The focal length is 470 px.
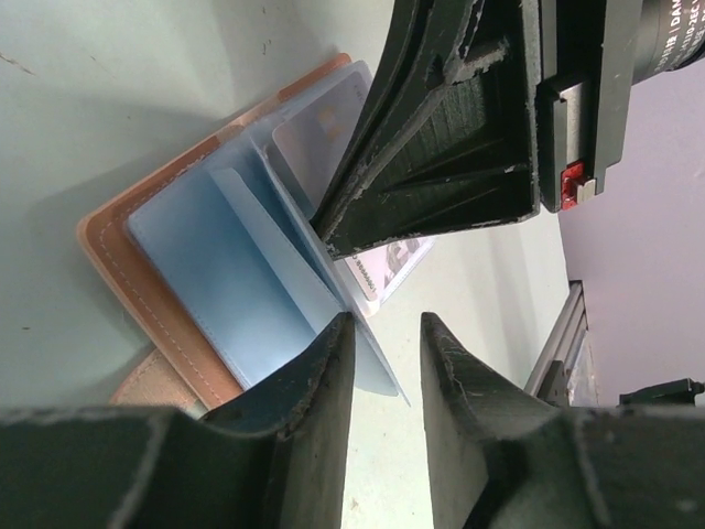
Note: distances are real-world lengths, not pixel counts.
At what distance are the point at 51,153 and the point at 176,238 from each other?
3.7 centimetres

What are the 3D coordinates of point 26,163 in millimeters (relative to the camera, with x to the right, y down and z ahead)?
(-79, -25, 121)

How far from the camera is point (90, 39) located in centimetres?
13.7

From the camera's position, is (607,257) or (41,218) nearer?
(41,218)

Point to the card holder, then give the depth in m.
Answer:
(132, 277), 0.137 m

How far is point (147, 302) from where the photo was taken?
0.140 m

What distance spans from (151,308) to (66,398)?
3.0cm

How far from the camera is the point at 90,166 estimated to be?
0.438ft

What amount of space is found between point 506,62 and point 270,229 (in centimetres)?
8.6

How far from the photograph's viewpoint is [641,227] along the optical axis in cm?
61.0

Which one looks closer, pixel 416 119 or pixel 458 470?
pixel 458 470

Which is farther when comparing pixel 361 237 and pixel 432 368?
pixel 361 237

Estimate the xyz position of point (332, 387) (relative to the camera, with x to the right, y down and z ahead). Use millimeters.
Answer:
(-4, 24, 92)

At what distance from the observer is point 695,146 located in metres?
0.548

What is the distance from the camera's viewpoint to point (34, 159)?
12.3 centimetres

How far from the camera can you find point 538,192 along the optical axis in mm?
157

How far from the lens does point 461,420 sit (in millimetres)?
67

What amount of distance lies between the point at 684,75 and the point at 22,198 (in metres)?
0.664

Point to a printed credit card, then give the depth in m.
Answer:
(393, 262), 0.221 m
